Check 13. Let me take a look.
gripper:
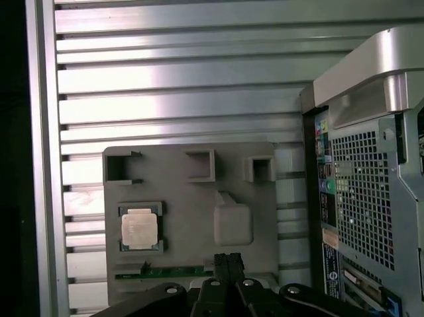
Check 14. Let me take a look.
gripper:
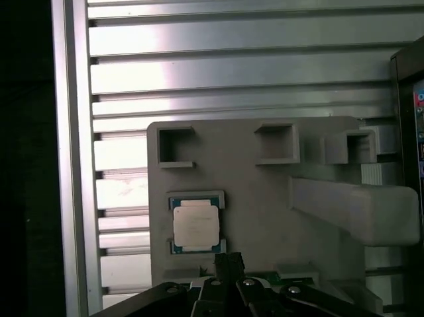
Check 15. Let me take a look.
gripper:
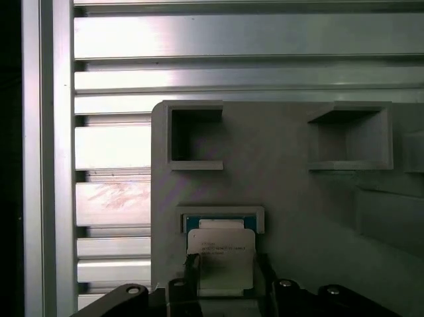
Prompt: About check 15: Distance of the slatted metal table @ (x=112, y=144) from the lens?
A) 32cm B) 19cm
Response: B

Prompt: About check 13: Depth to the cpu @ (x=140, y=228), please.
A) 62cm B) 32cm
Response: B

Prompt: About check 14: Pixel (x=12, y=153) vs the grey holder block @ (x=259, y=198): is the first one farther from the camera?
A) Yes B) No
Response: A

